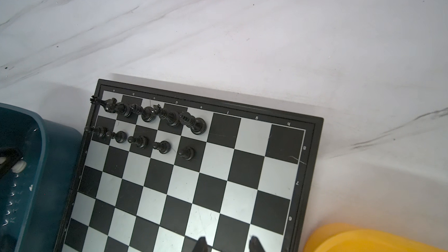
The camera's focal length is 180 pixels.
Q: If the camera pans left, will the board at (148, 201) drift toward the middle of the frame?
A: Yes
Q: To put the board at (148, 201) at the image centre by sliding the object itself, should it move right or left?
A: Right
